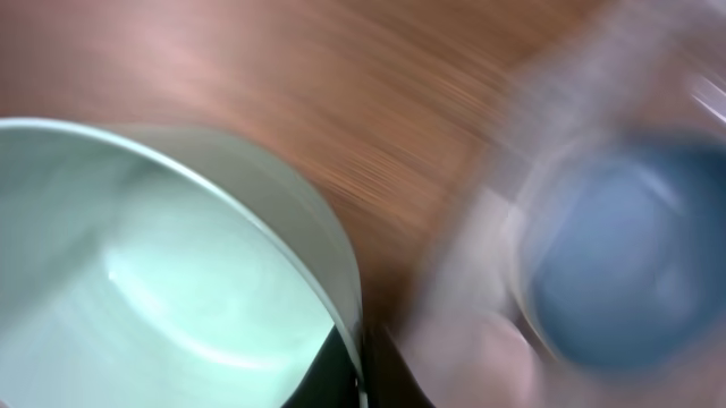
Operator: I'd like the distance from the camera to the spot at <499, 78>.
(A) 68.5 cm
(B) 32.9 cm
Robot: B
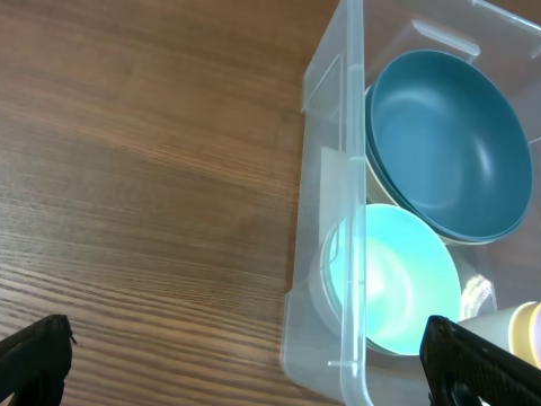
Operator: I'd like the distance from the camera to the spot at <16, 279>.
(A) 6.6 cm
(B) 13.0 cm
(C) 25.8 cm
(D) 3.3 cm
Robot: C
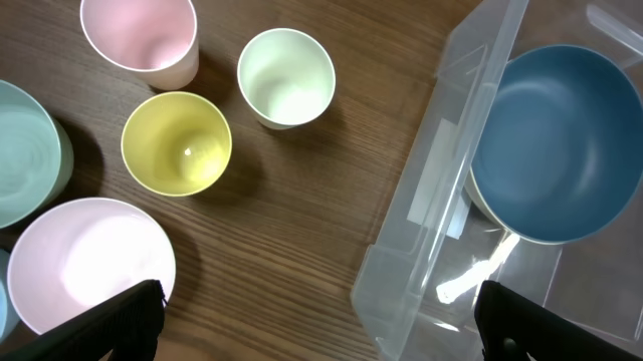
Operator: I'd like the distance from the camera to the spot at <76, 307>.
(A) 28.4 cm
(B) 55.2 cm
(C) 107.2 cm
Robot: A
